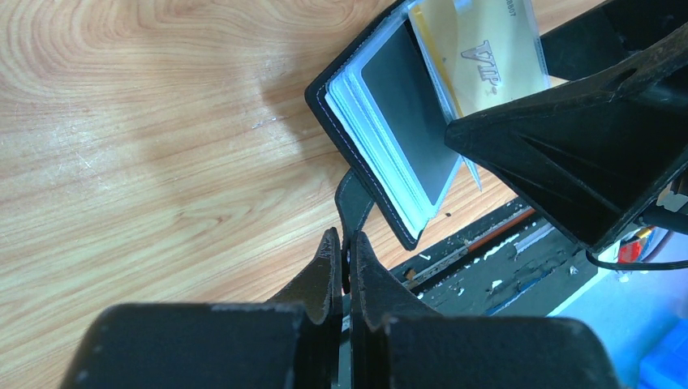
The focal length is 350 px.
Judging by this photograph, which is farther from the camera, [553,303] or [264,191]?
[553,303]

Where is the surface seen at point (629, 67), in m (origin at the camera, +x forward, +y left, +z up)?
(0.099, -0.080, 0.037)

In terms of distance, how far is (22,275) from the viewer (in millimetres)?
139

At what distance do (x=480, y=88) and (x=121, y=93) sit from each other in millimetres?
178

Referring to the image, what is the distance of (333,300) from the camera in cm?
8.0

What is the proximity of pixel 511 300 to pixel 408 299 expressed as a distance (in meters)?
0.277

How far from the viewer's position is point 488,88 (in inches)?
7.88

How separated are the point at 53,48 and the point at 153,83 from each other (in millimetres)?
33

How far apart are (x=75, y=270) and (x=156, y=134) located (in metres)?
0.067

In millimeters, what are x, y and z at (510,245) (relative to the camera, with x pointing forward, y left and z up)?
(297, -136, -40)

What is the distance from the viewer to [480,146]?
157mm

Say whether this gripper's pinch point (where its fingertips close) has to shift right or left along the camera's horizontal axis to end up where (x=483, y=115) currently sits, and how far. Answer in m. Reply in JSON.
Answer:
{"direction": "right", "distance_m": 0.058}

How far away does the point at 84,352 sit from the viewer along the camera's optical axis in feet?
0.105

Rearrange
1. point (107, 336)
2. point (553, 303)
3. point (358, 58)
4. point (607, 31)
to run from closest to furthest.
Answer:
point (107, 336) → point (358, 58) → point (607, 31) → point (553, 303)

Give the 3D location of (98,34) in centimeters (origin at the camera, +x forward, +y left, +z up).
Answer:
(13.1, 9.5, 6.2)

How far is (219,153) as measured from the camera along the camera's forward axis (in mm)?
163

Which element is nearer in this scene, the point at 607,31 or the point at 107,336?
the point at 107,336

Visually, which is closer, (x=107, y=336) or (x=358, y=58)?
(x=107, y=336)

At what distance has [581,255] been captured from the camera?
1.154 feet

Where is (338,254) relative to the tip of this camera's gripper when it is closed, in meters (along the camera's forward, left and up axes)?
(-0.035, 0.002, -0.001)

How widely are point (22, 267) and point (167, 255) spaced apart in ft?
0.170

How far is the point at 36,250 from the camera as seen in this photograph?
140 millimetres

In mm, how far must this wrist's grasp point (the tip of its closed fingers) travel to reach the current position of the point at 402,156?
52

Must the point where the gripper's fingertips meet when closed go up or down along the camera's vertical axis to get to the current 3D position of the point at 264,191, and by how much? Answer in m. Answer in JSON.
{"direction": "up", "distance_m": 0.021}

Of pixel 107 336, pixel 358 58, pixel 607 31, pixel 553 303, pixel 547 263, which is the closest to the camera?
pixel 107 336

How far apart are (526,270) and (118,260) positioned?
31.1 cm

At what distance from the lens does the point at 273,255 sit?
0.191 meters
